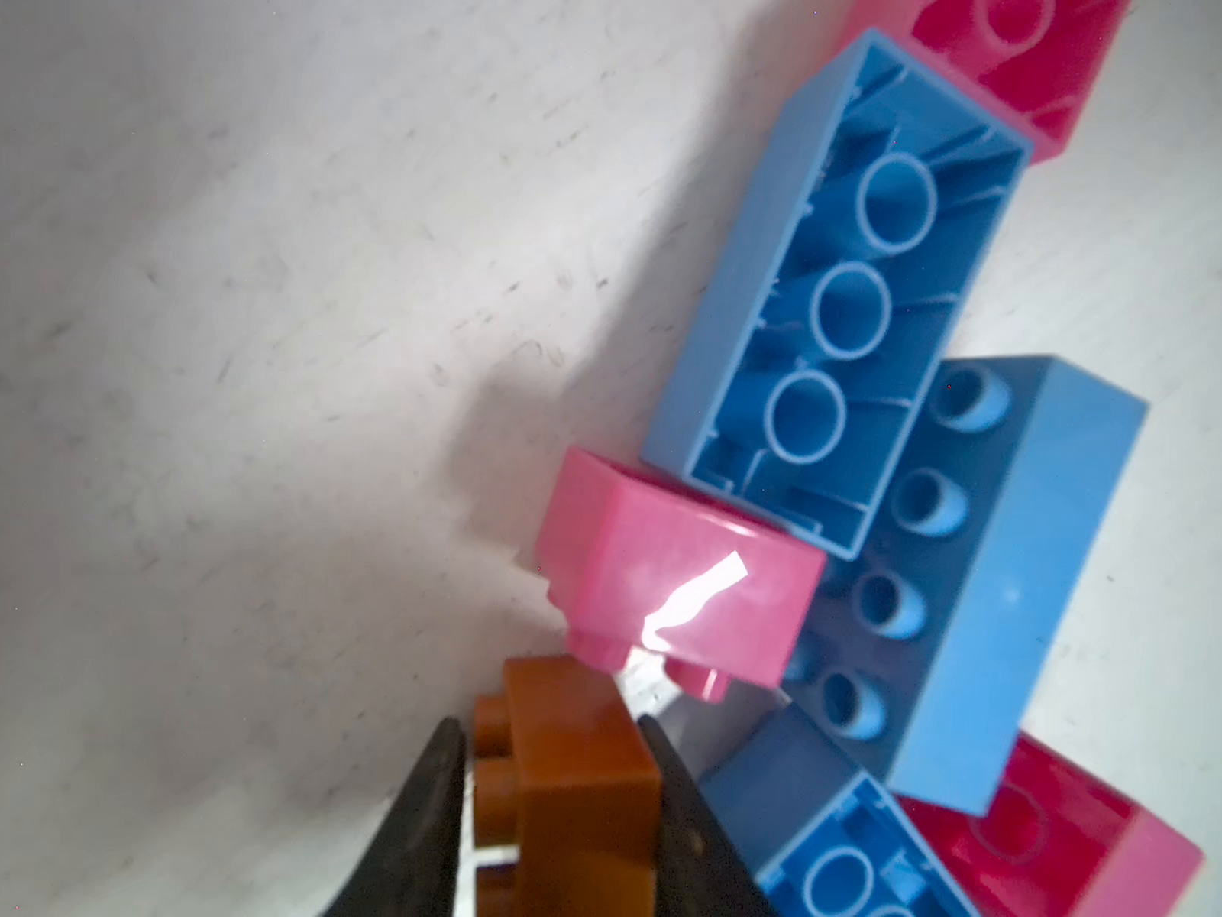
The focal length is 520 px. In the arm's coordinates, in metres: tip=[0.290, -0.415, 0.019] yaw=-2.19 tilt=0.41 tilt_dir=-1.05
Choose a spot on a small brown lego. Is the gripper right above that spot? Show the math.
Small brown lego: pixel (575, 801)
Going straight down, the gripper lands at: (544, 739)
Error right in the image ≈ 0.000 m
Error up in the image ≈ 0.011 m, ignoring height (the point only appears below the landing spot because of the viewpoint)
Image right, in the arm's axes = (cos(yaw), sin(yaw)) = (cos(-2.19), sin(-2.19)) = (-0.580, -0.814)
Image up, in the arm's axes = (-sin(yaw), cos(yaw)) = (0.814, -0.580)
Move = error right * image right + error up * image up = 0.000 * (-0.580, -0.814) + 0.011 * (0.814, -0.580) = (0.009, -0.006) m
Target = tip + move = (0.290, -0.415) + (0.009, -0.006) = (0.299, -0.421) m
Distance to move = sqrt(0.009^2 + (-0.006)^2) = 0.011 m
Lined up (within 0.02 m)? 0.011 < 0.02, so yes
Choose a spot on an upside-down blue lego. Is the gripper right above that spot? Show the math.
Upside-down blue lego: pixel (838, 302)
Going straight down, the gripper lands at: (544, 739)
Error right in the image ≈ 0.045 m
Error up in the image ≈ 0.073 m
Image right, in the arm's axes = (cos(yaw), sin(yaw)) = (cos(-2.19), sin(-2.19)) = (-0.580, -0.814)
Image up, in the arm's axes = (-sin(yaw), cos(yaw)) = (0.814, -0.580)
Move = error right * image right + error up * image up = 0.045 * (-0.580, -0.814) + 0.073 * (0.814, -0.580) = (0.033, -0.079) m
Target = tip + move = (0.290, -0.415) + (0.033, -0.079) = (0.323, -0.494) m
Distance to move = sqrt(0.033^2 + (-0.079)^2) = 0.086 m
Lined up (within 0.02 m)? 0.086 >= 0.02, so no
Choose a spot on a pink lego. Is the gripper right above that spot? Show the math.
Pink lego: pixel (679, 588)
Going straight down, the gripper lands at: (544, 739)
Error right in the image ≈ 0.013 m
Error up in the image ≈ 0.036 m
Image right, in the arm's axes = (cos(yaw), sin(yaw)) = (cos(-2.19), sin(-2.19)) = (-0.580, -0.814)
Image up, in the arm's axes = (-sin(yaw), cos(yaw)) = (0.814, -0.580)
Move = error right * image right + error up * image up = 0.013 * (-0.580, -0.814) + 0.036 * (0.814, -0.580) = (0.022, -0.031) m
Target = tip + move = (0.290, -0.415) + (0.022, -0.031) = (0.312, -0.446) m
Distance to move = sqrt(0.022^2 + (-0.031)^2) = 0.038 m
Lined up (within 0.02 m)? 0.038 >= 0.02, so no
